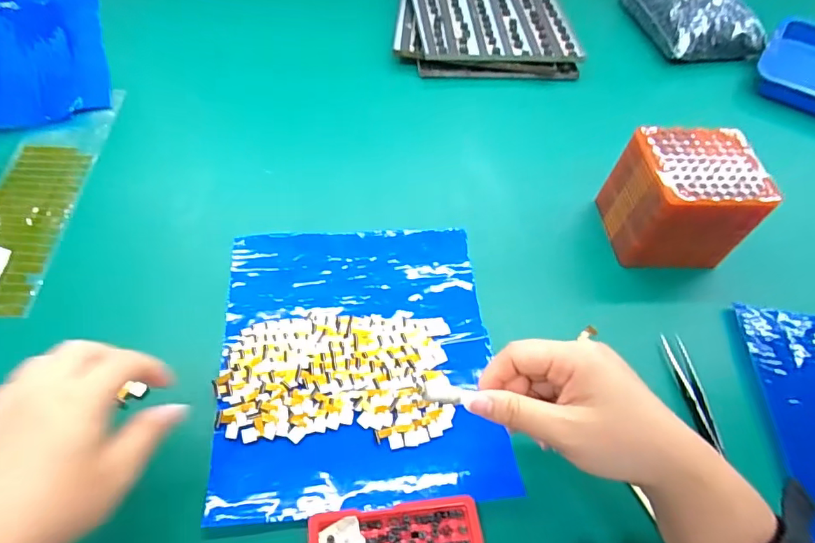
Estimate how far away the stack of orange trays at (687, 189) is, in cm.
42.4
